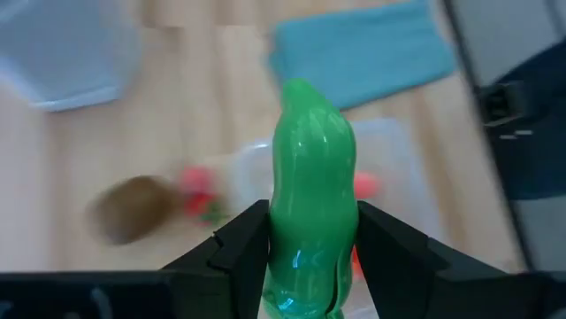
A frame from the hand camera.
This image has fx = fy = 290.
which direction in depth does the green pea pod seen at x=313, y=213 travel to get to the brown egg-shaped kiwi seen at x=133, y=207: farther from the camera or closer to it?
Farther.
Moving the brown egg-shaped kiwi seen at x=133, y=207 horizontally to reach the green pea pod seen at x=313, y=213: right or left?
Right.
